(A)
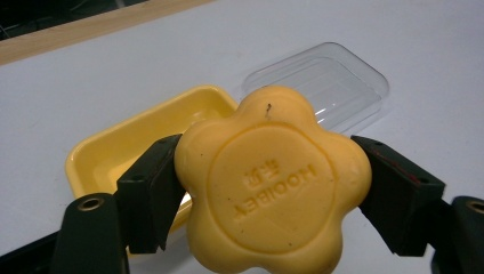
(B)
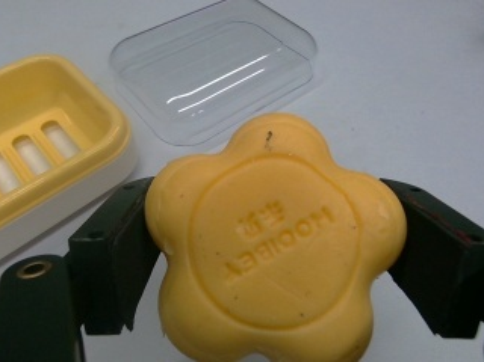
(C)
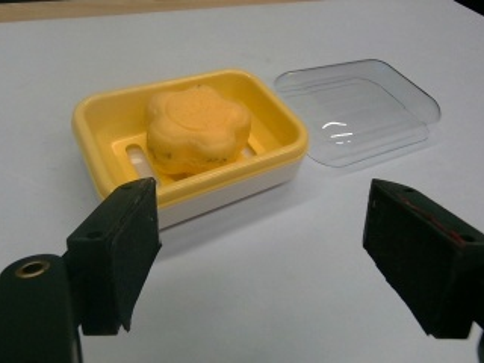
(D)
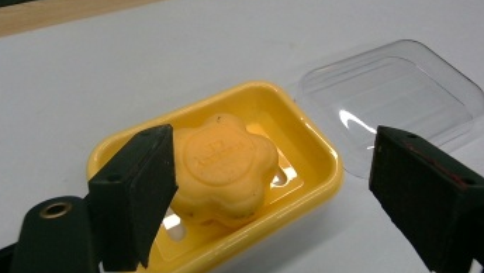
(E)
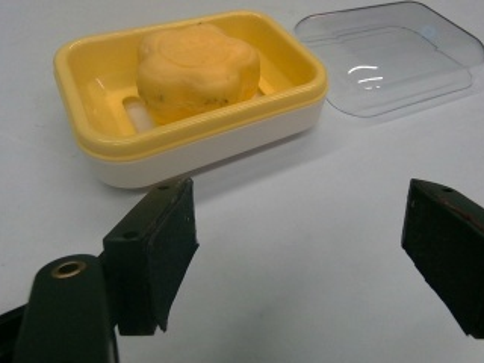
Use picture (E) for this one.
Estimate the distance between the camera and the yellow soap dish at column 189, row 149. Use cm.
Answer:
15.2
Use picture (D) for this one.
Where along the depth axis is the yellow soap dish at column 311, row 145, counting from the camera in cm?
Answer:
18.7
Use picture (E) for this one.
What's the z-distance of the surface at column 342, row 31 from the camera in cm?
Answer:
27.6
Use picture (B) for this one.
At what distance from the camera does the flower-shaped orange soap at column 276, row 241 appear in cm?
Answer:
6.7
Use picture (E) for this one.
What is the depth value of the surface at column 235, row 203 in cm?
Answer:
16.5
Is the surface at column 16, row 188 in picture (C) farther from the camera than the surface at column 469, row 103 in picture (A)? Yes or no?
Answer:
No
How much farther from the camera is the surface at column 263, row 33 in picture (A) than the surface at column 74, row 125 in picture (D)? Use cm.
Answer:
9.1
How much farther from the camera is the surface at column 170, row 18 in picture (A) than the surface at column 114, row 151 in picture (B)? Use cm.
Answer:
17.3
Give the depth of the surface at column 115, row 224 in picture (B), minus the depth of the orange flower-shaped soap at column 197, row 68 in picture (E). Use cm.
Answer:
-8.6
